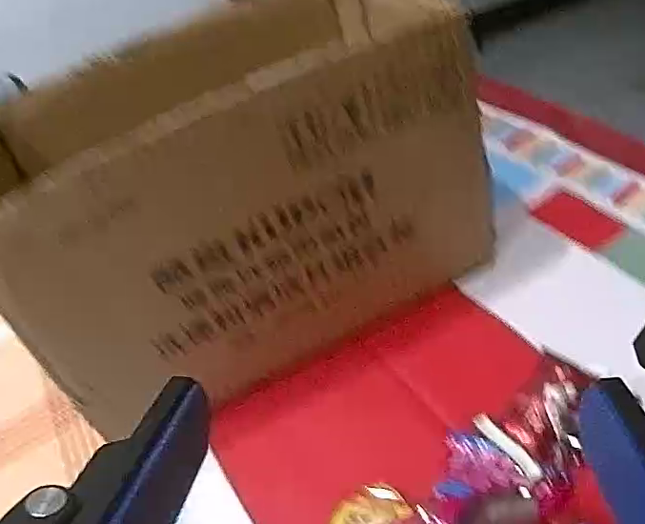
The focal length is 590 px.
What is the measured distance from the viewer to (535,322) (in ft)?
0.938

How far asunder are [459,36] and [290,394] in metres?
0.190

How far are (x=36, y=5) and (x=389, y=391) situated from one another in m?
1.253

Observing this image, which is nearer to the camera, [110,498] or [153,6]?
[110,498]

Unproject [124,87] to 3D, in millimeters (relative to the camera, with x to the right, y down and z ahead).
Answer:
(-120, -101, 324)

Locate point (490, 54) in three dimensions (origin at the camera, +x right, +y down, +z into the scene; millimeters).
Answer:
(678, -853, 2234)

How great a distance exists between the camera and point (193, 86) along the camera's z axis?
0.340 meters

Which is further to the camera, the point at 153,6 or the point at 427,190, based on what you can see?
the point at 153,6

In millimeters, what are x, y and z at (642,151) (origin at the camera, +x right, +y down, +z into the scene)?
(220, -75, 357)

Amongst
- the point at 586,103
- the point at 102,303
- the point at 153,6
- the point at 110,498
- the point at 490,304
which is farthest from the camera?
the point at 586,103

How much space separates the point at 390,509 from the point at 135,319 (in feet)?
0.429

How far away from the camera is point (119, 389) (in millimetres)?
260

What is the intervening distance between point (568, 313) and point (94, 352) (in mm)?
231

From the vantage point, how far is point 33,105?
1.004 feet

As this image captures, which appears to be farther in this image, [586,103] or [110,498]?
[586,103]

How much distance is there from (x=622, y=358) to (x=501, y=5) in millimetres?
2458

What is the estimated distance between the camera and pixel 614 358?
0.255 meters

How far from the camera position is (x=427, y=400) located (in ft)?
0.883

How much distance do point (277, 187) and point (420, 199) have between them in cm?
7.3

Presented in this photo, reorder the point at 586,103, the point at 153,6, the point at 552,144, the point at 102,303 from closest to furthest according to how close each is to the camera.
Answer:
the point at 102,303 < the point at 552,144 < the point at 153,6 < the point at 586,103

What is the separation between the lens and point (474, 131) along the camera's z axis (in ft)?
0.856

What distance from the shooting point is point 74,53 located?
1222 mm

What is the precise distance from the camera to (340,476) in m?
0.251
